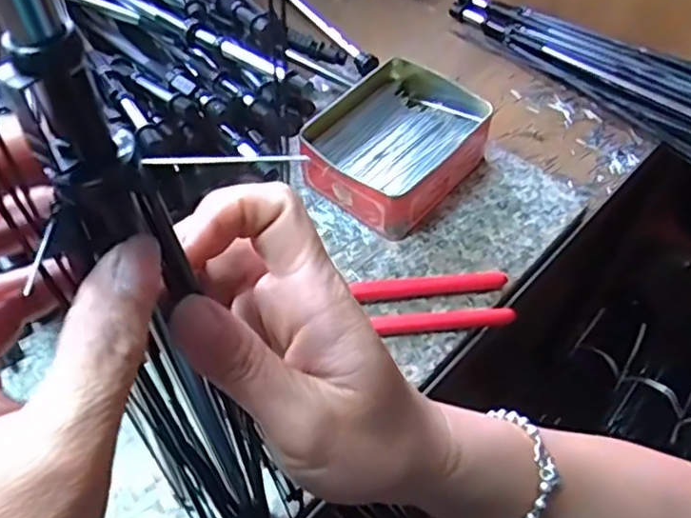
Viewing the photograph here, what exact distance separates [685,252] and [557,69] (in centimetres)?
90.0

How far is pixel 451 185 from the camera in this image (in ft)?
1.56

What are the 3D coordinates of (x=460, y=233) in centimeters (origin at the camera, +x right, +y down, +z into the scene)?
(8.3, -1.8, 46.8)

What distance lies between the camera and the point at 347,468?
197 mm

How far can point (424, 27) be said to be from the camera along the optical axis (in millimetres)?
658

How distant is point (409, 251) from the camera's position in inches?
18.08

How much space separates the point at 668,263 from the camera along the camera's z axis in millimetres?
1342

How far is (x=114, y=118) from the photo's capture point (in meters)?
0.42

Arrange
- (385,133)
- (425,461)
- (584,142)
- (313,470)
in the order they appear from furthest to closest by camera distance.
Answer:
(584,142)
(385,133)
(425,461)
(313,470)

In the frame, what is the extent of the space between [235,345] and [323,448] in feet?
0.14

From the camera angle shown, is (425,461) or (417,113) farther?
(417,113)

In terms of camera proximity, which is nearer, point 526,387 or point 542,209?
point 542,209

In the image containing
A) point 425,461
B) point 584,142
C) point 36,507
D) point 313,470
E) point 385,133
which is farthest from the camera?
point 584,142

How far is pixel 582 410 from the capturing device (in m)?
1.00

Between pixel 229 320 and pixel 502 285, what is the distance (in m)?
0.28

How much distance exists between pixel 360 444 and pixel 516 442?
86mm

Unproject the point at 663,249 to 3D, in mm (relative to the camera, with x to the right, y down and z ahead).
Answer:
(651, -20, 1323)

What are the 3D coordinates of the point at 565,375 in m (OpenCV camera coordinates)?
(0.351, 0.186, 1.020)

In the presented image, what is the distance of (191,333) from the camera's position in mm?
189

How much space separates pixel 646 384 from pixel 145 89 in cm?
87.8

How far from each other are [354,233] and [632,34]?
0.33 meters

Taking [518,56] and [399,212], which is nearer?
[399,212]

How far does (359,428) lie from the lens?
0.20 meters
